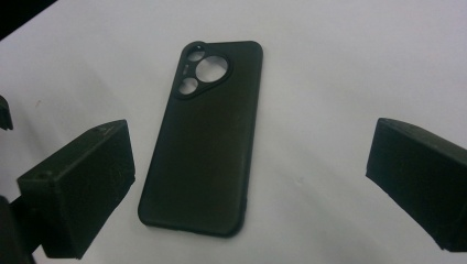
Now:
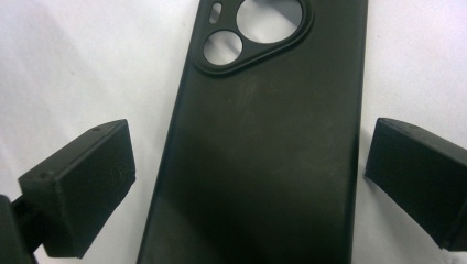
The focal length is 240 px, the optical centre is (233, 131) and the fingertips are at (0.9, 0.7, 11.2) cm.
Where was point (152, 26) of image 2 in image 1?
[153, 78]
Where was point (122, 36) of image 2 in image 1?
[137, 84]
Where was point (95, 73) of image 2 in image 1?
[121, 104]
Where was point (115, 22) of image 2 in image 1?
[133, 76]
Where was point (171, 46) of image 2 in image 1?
[163, 87]
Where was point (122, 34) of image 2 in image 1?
[137, 82]
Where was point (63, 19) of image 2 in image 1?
[104, 76]
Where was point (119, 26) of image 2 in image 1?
[135, 78]
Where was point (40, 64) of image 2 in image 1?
[90, 101]
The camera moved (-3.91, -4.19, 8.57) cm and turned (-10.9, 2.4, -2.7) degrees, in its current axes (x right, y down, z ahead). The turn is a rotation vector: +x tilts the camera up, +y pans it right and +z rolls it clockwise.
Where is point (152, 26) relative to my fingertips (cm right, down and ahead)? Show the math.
In image 1: (153, 78)
Lens distortion: small, but there's too little parallax to triangulate reliably
Depth ≈ 12.9 cm
Right of the camera = (x - centre x) × depth / focal length = (152 - 233) × 12.9 / 240 = -4.4 cm
Down from the camera = (y - centre y) × depth / focal length = (26 - 131) × 12.9 / 240 = -5.6 cm
From the fingertips = (right, down, depth) - fingertips = (-4.4, -5.6, 12.9) - (0.9, 0.7, 11.2) = (-5.3, -6.3, 1.7) cm
Between the fingers? no
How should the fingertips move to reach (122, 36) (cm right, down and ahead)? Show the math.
In image 1: (137, 84)
Lens distortion: small
Without the rotation = (137, 84) rotated by (10.9, -2.4, 2.7) degrees = (122, 28)
Shift in y = 28 - 36 = -8 px, too small to triangulate
Depth ≈ 13.1 cm
Right of the camera = (x - centre x) × depth / focal length = (122 - 233) × 13.1 / 240 = -6.1 cm
Down from the camera = (y - centre y) × depth / focal length = (36 - 131) × 13.1 / 240 = -5.2 cm
From the fingertips = (right, down, depth) - fingertips = (-6.1, -5.2, 13.1) - (0.9, 0.7, 11.2) = (-7.0, -5.9, 1.9) cm
Between the fingers? no
